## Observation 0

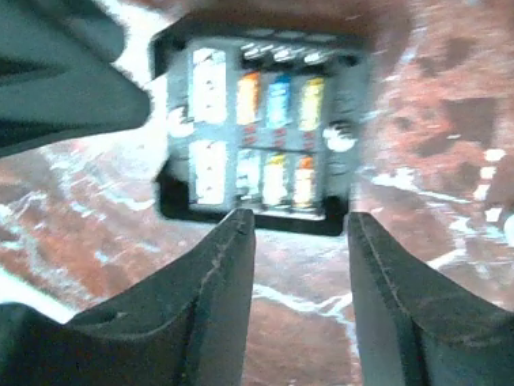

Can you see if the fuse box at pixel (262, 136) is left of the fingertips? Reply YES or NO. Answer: YES
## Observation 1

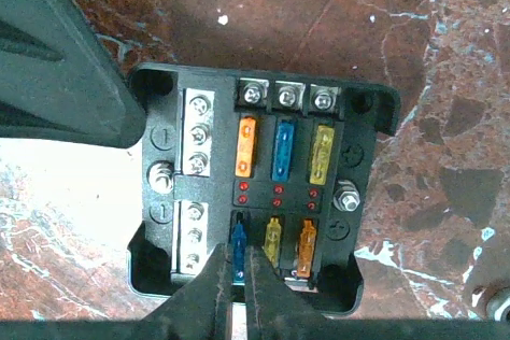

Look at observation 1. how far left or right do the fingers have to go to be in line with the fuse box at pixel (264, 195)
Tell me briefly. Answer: 0.013 metres to the right, more or less.
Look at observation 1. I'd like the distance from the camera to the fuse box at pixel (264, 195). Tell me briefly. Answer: Estimated at 0.150 metres.
